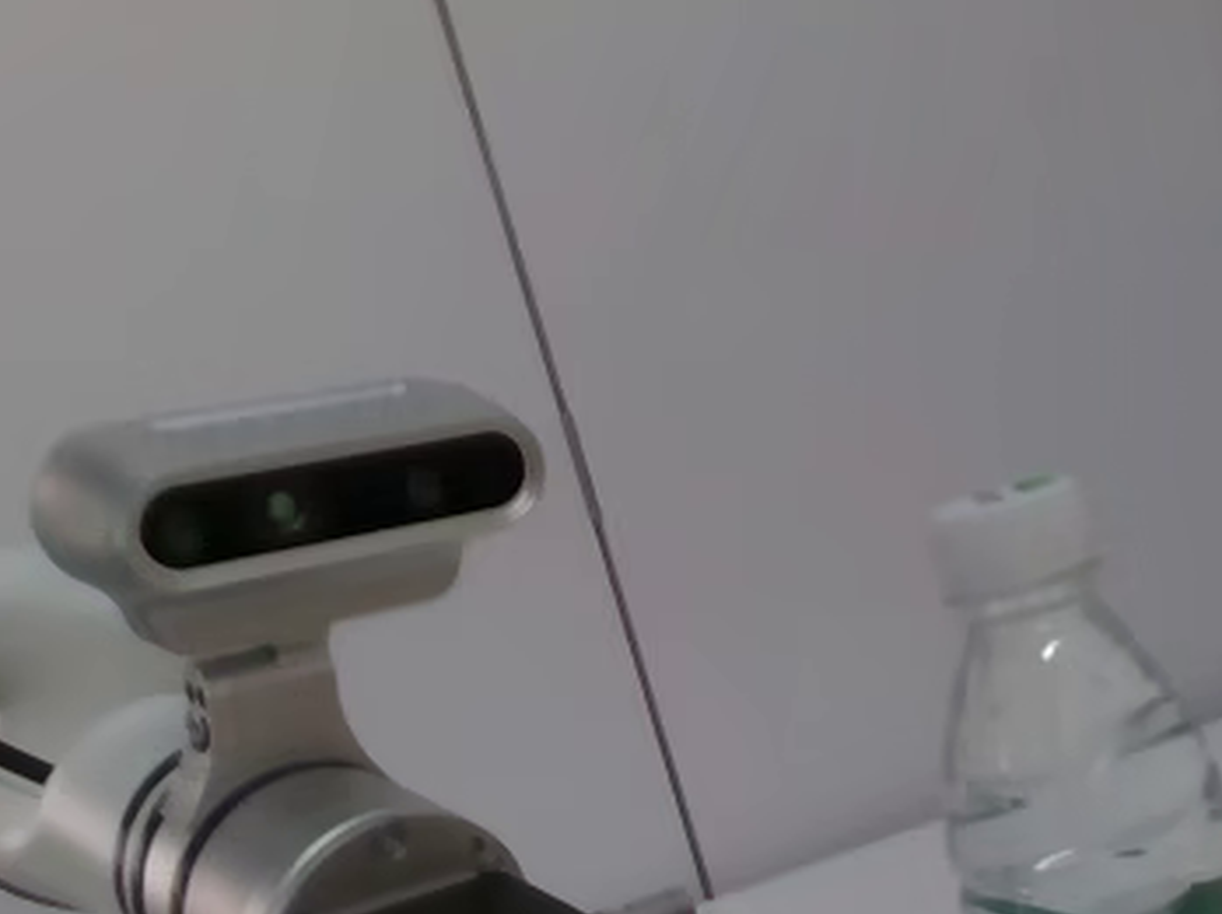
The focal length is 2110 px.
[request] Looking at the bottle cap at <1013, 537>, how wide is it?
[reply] 0.031 m
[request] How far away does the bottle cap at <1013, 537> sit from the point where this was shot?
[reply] 0.415 m
